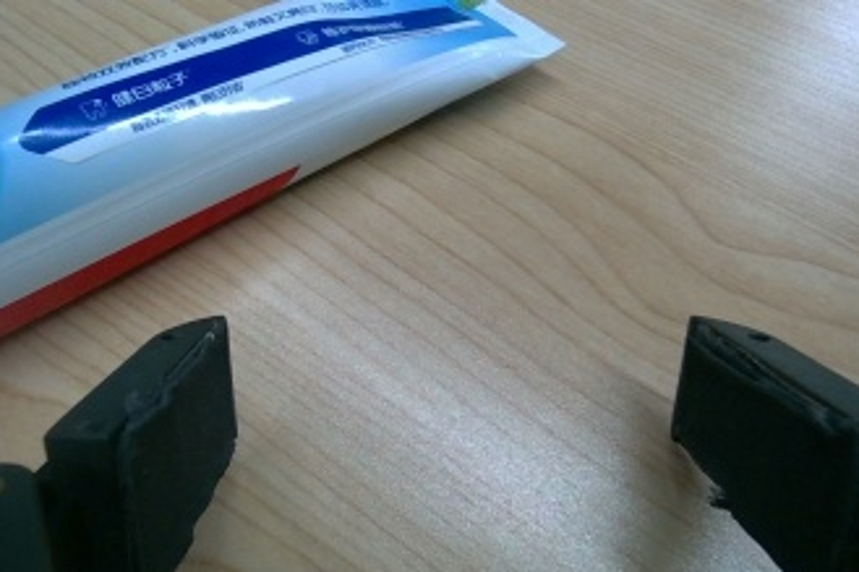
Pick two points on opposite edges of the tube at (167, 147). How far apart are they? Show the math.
True size ≈ 3.7 cm
Endpoints: (123, 59), (207, 227)
Size in pixels = sqrt((207 - 123)^2 + (227 - 59)^2) = 188 px
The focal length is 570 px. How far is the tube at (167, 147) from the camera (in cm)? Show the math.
Depth = focal length * true size / size in pixels = 570 * 3.7 / 188 = 11.2 cm
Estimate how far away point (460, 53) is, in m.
0.137
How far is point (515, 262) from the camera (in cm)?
12.5
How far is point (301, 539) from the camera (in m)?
0.099
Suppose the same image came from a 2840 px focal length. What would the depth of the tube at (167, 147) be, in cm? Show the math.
Depth = focal length * true size / size in pixels = 2840 * 3.7 / 188 = 55.9 cm
